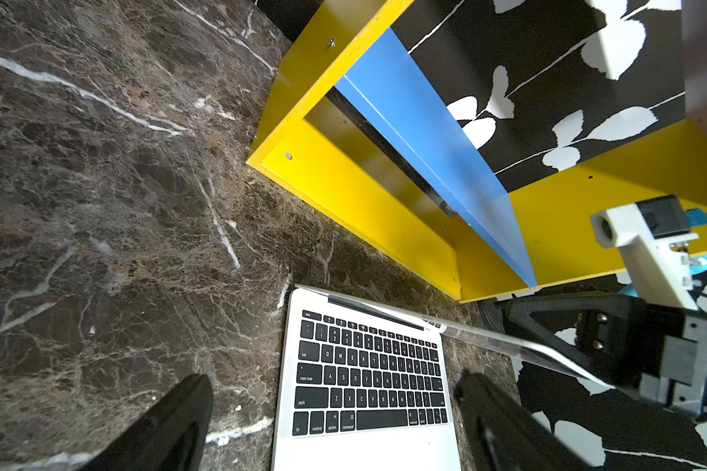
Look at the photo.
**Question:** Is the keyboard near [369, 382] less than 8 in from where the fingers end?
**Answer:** no

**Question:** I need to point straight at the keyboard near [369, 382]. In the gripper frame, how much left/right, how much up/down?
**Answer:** 1.6 in to the right and 7.7 in down

